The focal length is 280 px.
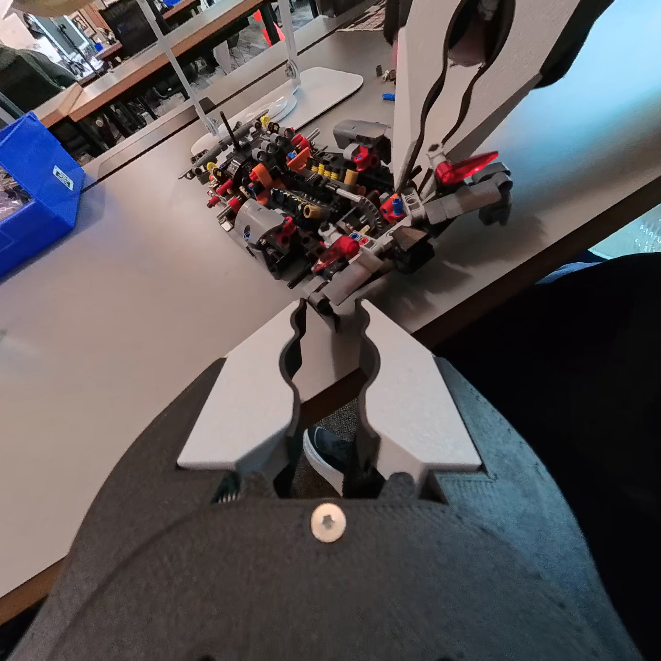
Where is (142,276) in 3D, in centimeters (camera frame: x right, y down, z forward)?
(-18.5, -5.3, 27.3)

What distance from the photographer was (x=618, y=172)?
15.7 cm

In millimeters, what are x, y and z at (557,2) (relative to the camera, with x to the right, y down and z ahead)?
(86, -125, 106)

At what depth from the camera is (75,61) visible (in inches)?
100.43

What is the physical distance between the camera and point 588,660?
1.42 inches

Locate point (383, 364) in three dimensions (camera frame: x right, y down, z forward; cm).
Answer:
(1.7, 1.1, 9.1)

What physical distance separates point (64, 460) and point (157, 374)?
0.078 m

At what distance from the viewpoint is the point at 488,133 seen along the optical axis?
0.432ft

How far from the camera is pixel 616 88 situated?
0.628 ft

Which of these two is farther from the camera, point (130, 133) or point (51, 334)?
point (130, 133)

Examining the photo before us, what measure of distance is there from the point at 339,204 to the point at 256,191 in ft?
0.219

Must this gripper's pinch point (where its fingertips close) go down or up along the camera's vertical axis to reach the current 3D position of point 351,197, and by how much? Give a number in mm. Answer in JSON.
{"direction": "up", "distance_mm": 65}

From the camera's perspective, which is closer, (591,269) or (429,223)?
(429,223)

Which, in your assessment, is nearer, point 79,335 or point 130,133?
point 79,335

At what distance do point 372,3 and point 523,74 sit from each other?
2.067 feet

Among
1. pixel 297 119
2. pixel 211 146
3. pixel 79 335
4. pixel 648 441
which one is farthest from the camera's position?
pixel 211 146

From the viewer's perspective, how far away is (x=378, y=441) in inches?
2.69

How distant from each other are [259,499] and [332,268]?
0.376 ft

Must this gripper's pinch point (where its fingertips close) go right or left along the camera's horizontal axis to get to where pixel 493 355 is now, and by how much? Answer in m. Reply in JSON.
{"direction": "right", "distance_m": 0.153}

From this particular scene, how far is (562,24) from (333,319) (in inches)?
5.94

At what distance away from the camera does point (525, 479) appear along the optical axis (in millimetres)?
59

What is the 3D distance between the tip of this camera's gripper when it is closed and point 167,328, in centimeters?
14.6

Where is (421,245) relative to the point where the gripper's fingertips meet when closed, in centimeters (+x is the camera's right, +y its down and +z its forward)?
(4.5, -2.6, -1.5)

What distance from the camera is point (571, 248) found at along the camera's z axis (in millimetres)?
155

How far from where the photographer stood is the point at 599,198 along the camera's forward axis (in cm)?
15.3

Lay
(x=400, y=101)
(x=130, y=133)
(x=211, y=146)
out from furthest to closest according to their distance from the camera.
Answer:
(x=130, y=133) > (x=211, y=146) > (x=400, y=101)

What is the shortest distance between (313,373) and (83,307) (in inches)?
10.74
